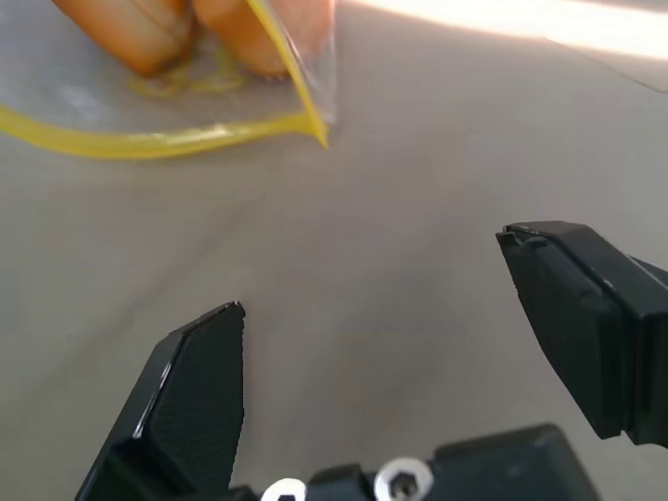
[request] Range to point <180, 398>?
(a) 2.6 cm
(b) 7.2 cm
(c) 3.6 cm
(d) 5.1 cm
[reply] b
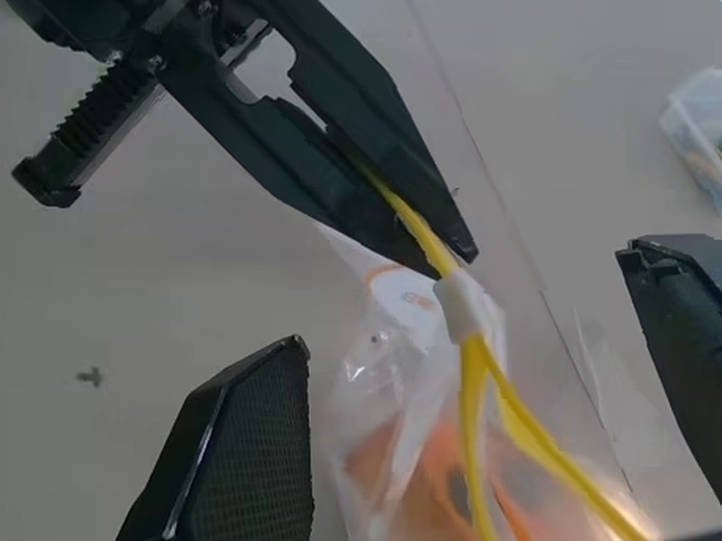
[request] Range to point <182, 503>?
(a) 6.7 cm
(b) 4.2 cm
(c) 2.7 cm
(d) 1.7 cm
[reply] a
